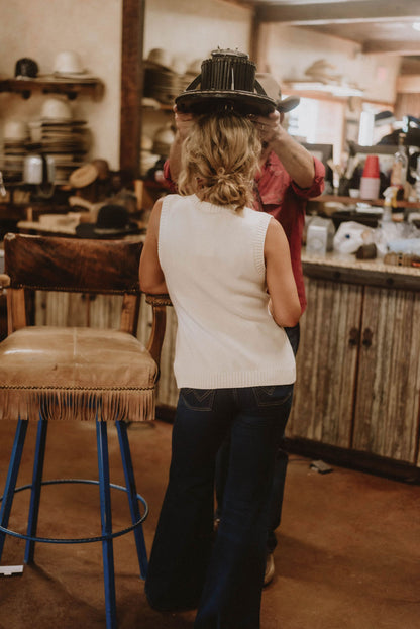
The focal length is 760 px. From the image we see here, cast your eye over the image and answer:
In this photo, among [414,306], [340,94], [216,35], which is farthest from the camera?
[340,94]

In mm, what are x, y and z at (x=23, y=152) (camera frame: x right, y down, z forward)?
(-1223, -1061, 4969)

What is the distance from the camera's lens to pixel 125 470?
2.31 m

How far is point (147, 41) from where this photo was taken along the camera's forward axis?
479 centimetres

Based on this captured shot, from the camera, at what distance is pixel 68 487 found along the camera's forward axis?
10.6 feet

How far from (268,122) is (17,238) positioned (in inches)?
33.0

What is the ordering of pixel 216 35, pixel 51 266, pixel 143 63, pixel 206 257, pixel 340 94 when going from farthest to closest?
pixel 340 94, pixel 216 35, pixel 143 63, pixel 51 266, pixel 206 257

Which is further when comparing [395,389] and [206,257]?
[395,389]

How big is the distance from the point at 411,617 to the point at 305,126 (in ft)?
17.3

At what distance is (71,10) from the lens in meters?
4.83

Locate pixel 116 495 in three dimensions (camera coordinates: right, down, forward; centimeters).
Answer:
(-39, 76, 319)

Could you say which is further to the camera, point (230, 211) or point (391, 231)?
point (391, 231)

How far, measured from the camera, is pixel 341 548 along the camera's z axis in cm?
282

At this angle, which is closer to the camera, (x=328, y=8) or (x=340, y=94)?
(x=328, y=8)

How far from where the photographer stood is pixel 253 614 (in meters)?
2.03

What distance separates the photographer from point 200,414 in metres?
1.92

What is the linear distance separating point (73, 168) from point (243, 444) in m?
3.37

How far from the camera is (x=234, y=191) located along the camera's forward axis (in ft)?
5.84

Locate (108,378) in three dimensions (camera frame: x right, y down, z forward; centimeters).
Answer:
(-27, 17, 204)

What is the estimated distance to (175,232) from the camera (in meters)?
1.85

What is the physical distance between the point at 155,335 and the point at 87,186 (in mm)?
2672

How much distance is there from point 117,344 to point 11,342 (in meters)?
0.30

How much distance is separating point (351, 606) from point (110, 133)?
3355 millimetres
